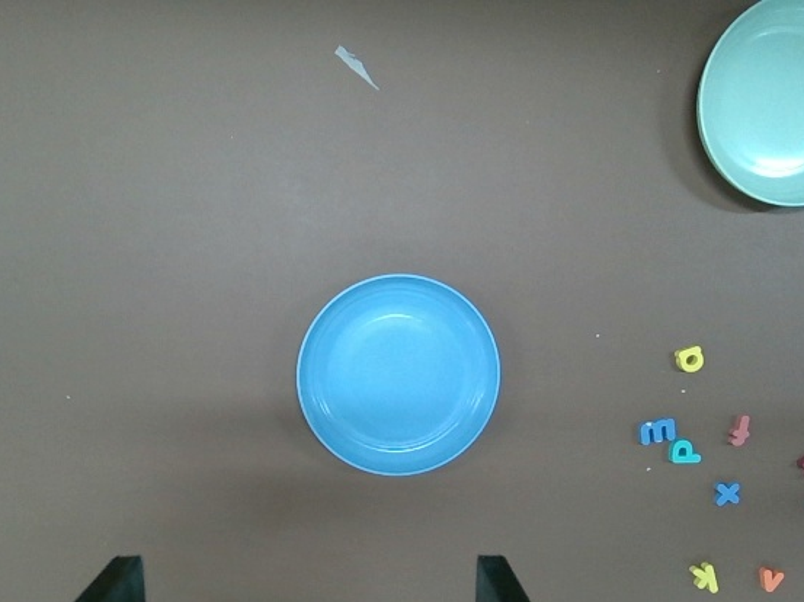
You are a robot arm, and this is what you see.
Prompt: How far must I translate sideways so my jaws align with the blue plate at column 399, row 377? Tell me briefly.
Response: My estimate is 2.4 inches right.

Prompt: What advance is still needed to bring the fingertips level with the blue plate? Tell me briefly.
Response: About 15.8 inches along the axis.

